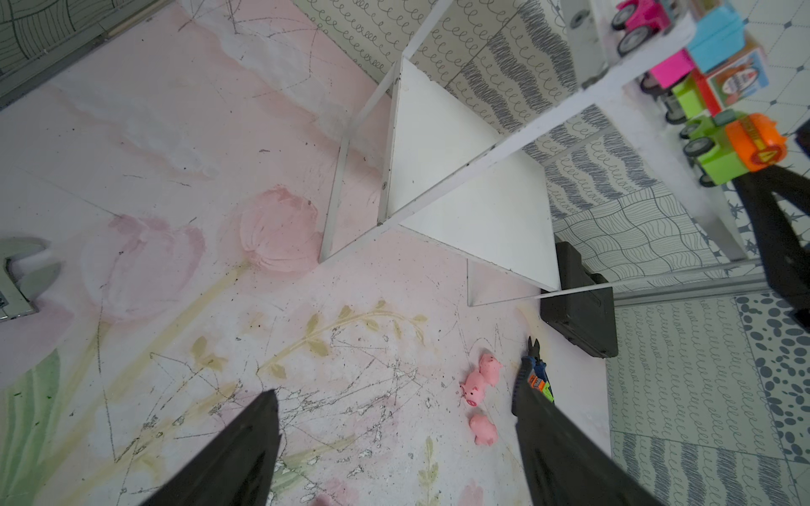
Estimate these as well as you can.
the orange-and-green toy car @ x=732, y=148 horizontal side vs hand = right
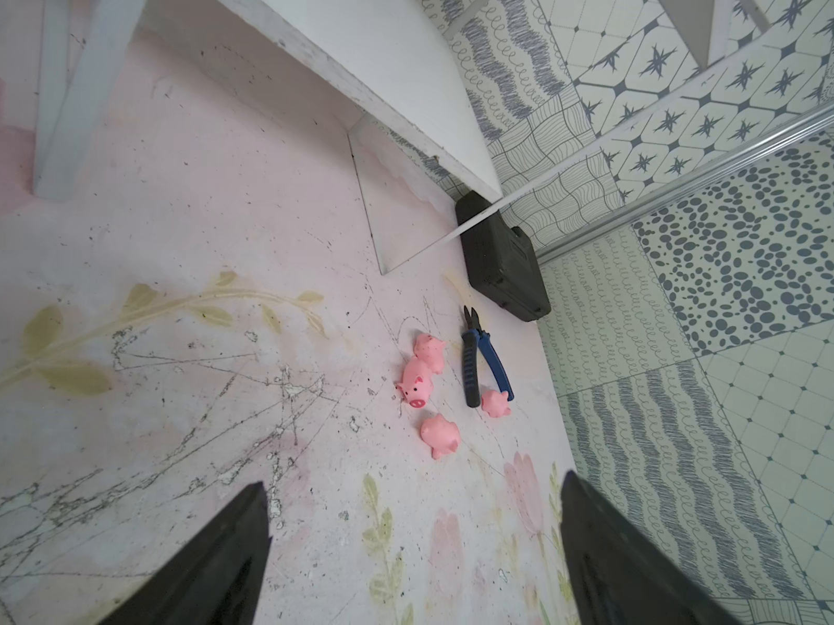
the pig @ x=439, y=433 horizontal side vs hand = right
